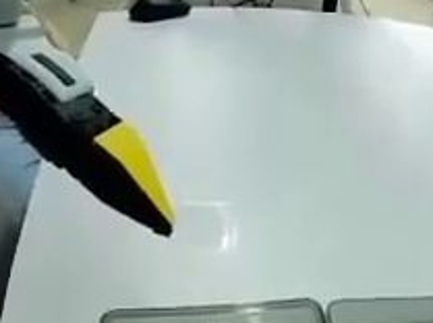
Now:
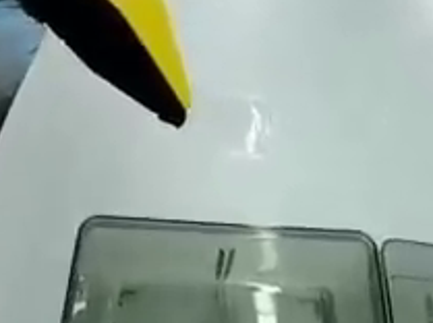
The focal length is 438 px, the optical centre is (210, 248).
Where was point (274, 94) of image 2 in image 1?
[238, 197]
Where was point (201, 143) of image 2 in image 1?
[186, 245]
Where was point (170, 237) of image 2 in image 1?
[168, 321]
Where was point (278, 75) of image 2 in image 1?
[240, 180]
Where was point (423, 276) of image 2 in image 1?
out of view
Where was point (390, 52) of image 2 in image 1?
[334, 142]
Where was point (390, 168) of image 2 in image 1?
[340, 244]
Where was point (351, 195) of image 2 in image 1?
[308, 272]
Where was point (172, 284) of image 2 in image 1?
out of view
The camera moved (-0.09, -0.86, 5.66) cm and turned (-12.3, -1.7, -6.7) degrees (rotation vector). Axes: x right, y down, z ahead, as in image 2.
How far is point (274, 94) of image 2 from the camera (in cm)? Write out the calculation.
In image 1: (238, 197)
Lens distortion: too large to triangulate
Estimated depth ≈ 27.0 cm
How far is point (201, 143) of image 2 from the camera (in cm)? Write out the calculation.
In image 1: (186, 245)
Lens distortion: small
Without the rotation = (186, 245) rotated by (12.3, 1.7, 6.7) degrees = (205, 148)
Parallax in y = 148 - 143 = 5 px, too small to triangulate
Estimated depth ≈ 24.5 cm
